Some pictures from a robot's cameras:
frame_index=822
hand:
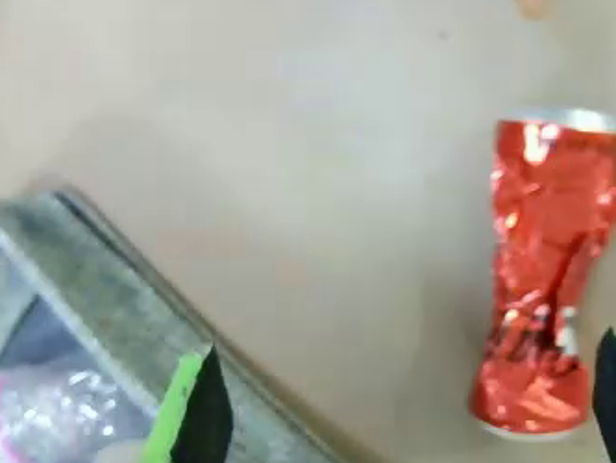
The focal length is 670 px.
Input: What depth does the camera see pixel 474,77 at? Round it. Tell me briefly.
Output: From the lens, pixel 474,77 is about 0.28 metres away.
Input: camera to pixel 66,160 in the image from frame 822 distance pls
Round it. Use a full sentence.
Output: The image puts pixel 66,160 in the image from frame 822 at a depth of 0.34 metres.
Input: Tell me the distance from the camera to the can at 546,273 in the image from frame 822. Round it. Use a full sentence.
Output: The image puts the can at 546,273 in the image from frame 822 at a depth of 0.24 metres.
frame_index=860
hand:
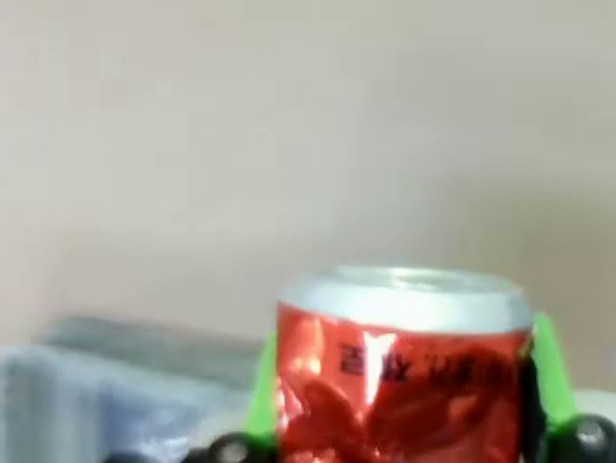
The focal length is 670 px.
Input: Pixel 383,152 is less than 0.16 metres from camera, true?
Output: No
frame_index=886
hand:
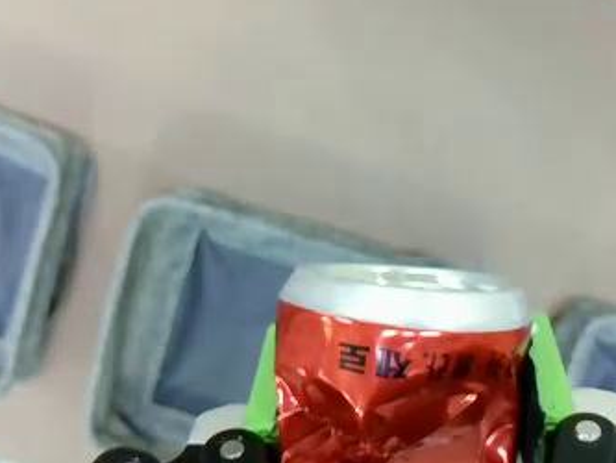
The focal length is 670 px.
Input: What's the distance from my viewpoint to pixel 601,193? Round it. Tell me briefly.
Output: The range from the camera to pixel 601,193 is 0.57 metres.
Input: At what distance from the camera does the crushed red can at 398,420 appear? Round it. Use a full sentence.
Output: In camera coordinates, the crushed red can at 398,420 has a depth of 0.11 metres.
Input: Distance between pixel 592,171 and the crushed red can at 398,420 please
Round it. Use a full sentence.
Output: From pixel 592,171 to the crushed red can at 398,420 it is 0.52 metres.
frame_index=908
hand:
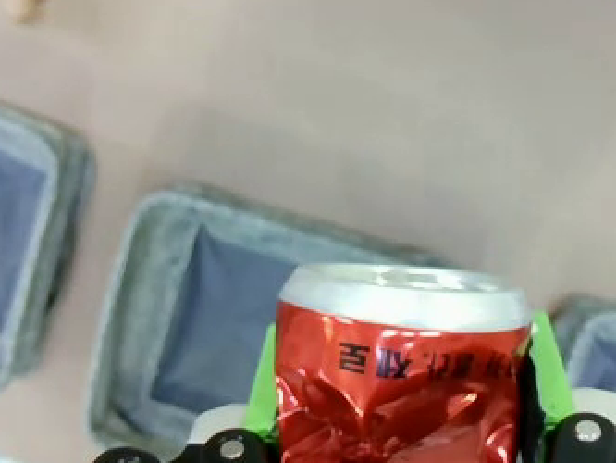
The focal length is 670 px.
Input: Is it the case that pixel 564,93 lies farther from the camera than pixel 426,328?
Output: Yes
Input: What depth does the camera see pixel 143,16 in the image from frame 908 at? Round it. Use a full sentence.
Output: The image puts pixel 143,16 in the image from frame 908 at a depth of 0.57 metres.
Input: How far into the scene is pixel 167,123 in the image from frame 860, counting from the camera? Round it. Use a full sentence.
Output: The distance from the camera to pixel 167,123 in the image from frame 860 is 0.38 metres.
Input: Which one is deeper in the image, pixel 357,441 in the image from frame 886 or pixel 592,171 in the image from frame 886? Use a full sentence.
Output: Between pixel 592,171 in the image from frame 886 and pixel 357,441 in the image from frame 886, the more distant from the lens is pixel 592,171 in the image from frame 886.
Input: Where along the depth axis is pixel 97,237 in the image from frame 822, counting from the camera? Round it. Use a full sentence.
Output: The camera is separated from pixel 97,237 in the image from frame 822 by 0.32 metres.
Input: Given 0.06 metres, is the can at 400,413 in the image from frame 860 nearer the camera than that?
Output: No
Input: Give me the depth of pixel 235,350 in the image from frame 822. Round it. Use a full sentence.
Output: The z-distance from the camera to pixel 235,350 in the image from frame 822 is 0.32 metres.
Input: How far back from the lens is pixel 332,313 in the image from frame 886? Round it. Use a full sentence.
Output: The range from the camera to pixel 332,313 in the image from frame 886 is 0.11 metres.
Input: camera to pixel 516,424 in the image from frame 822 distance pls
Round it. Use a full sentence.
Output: In camera coordinates, pixel 516,424 in the image from frame 822 has a depth of 0.24 metres.
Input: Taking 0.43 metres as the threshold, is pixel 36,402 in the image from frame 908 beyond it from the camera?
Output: Yes
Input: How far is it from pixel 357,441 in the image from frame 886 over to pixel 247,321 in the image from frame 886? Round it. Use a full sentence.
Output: The actual distance between pixel 357,441 in the image from frame 886 and pixel 247,321 in the image from frame 886 is close to 0.47 metres.
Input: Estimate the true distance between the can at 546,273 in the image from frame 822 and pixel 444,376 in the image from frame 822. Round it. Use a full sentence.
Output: Taking depth into account, the can at 546,273 in the image from frame 822 and pixel 444,376 in the image from frame 822 are 0.08 metres apart.
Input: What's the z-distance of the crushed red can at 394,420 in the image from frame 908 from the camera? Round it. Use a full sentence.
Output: From the lens, the crushed red can at 394,420 in the image from frame 908 is about 0.11 metres away.
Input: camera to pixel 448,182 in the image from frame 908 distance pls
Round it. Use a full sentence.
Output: The z-distance from the camera to pixel 448,182 in the image from frame 908 is 0.57 metres.
